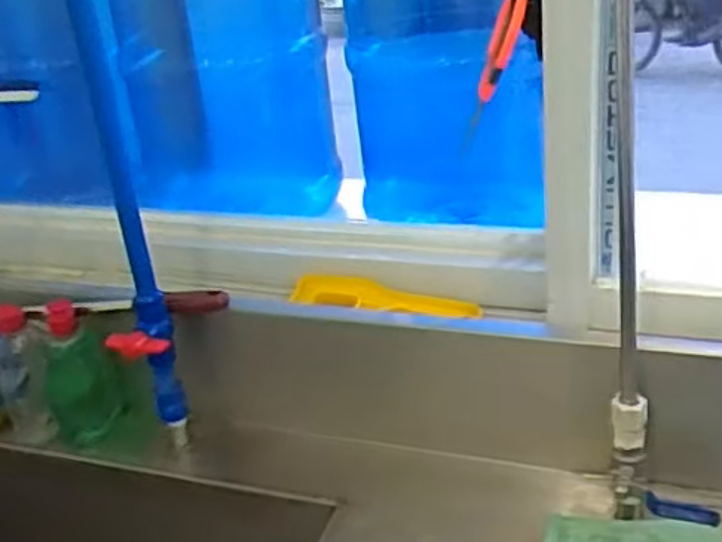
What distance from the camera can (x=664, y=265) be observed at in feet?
2.644

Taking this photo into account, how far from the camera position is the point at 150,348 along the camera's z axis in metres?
0.833

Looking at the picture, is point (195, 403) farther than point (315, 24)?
No

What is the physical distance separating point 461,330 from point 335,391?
14.7 centimetres

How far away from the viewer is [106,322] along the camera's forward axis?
3.093 feet

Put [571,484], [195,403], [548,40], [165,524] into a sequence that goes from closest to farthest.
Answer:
[548,40] → [571,484] → [195,403] → [165,524]

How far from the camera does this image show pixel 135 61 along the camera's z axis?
1.083 metres

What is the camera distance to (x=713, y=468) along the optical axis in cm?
81.0

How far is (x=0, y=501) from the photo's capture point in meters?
1.193

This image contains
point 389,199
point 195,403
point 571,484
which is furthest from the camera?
point 389,199

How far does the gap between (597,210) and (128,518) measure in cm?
94.1

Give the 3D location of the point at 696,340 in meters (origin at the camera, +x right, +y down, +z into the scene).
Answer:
(0.302, 0.063, 0.760)

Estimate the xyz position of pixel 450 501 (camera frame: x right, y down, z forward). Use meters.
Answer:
(0.085, 0.214, 0.806)

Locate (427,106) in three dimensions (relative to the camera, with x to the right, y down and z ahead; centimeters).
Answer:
(7.8, -19.3, 98.8)

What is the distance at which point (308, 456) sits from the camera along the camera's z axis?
3.009ft

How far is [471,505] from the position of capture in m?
0.805

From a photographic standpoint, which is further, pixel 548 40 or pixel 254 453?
pixel 254 453

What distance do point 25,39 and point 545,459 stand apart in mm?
851

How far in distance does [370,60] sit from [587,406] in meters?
0.454

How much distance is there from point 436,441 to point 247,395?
20.3cm

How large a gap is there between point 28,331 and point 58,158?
1.134 feet

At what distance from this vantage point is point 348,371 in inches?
33.45
